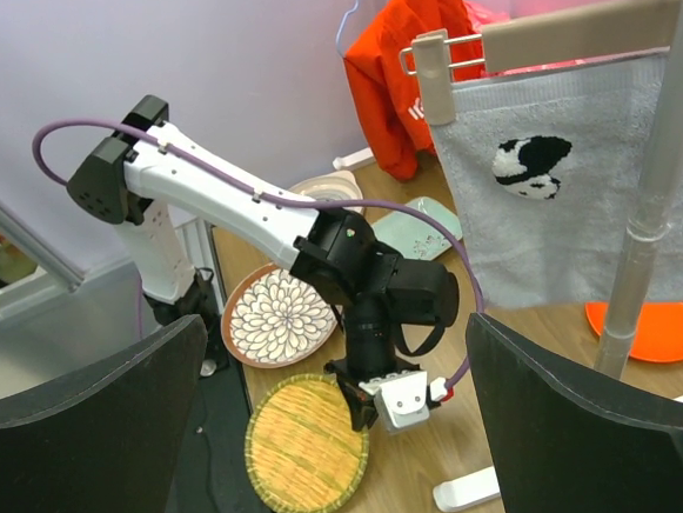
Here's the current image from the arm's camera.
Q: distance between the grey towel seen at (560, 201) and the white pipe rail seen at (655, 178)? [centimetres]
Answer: 8.5 centimetres
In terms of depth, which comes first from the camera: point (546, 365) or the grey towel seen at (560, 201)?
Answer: point (546, 365)
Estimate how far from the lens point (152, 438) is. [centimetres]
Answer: 10.9 centimetres
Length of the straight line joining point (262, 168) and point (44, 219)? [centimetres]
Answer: 42.5 centimetres
